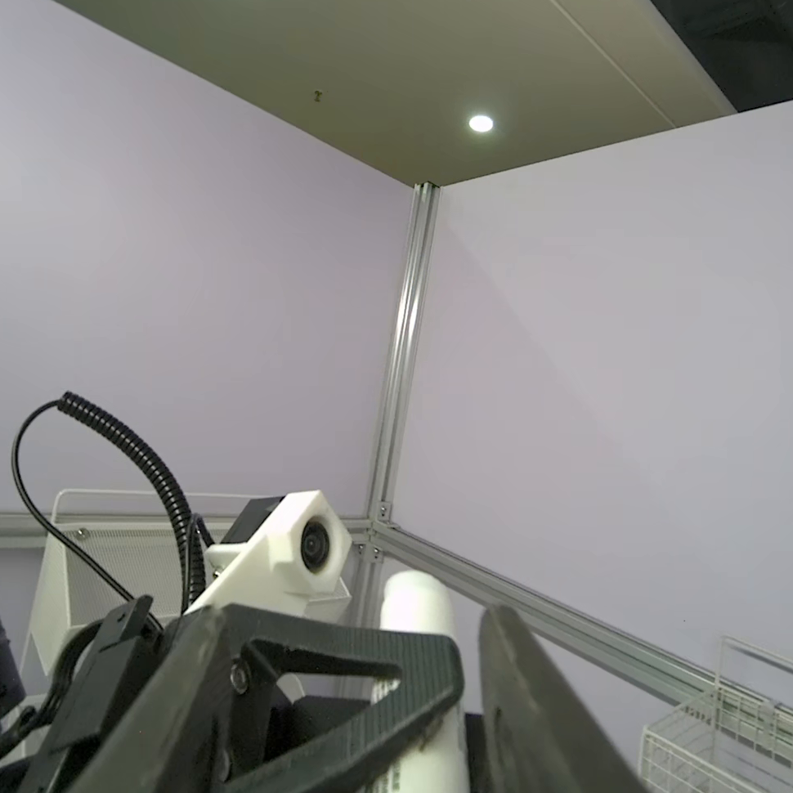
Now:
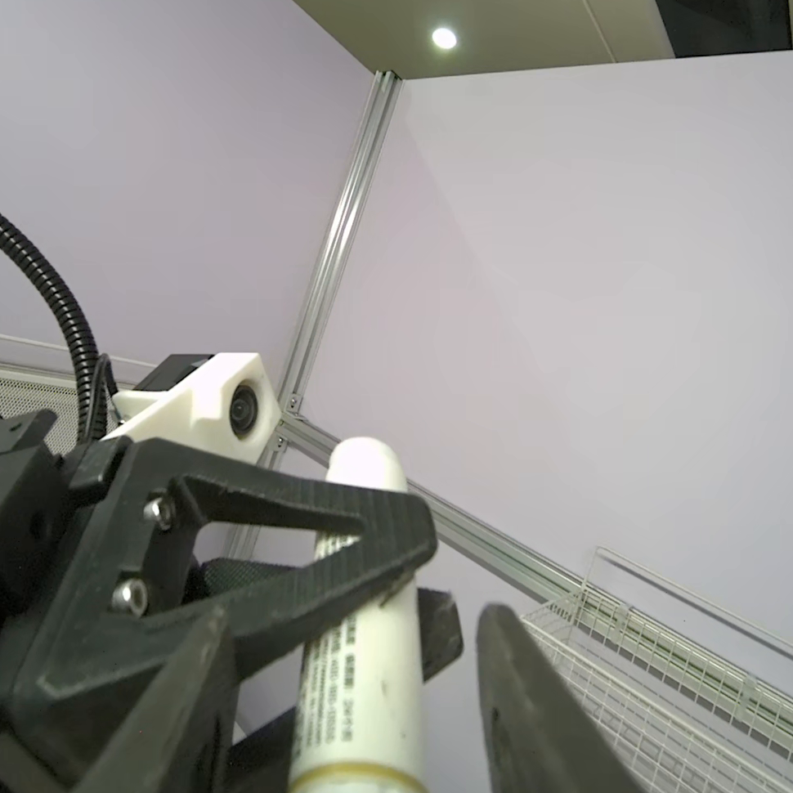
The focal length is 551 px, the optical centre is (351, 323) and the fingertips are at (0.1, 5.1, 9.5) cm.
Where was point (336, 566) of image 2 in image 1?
[379, 714]
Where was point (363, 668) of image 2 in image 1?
out of view
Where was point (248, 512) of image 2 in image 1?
[310, 664]
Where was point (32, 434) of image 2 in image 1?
[133, 624]
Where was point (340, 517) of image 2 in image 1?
[382, 664]
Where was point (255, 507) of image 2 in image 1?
[314, 660]
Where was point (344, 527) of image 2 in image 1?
[388, 673]
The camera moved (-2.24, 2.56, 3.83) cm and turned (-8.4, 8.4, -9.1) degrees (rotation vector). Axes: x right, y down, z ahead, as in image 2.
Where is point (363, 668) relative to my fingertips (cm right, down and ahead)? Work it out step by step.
Same point in image 1: out of view, so can't triangulate
Depth by eye ≈ 10.1 cm
Right of the camera ≈ 0.2 cm
Down from the camera ≈ 5.9 cm
Offset = (right, down, depth) − fingertips = (0.2, 5.9, 10.1) − (0.1, 5.1, 9.5) = (0.1, 0.8, 0.6) cm
Between the fingers? maybe
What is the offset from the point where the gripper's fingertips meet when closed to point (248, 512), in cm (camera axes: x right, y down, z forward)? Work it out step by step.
Same point in image 1: (310, 664)
Lens distortion: small, but non-square pixels can throw off triangulation
Depth by eye ≈ 13.4 cm
Right of the camera ≈ -2.5 cm
Down from the camera ≈ 4.3 cm
Offset = (right, down, depth) − fingertips = (-2.5, 4.3, 13.4) − (0.1, 5.1, 9.5) = (-2.6, -0.8, 3.9) cm
Between the fingers? no
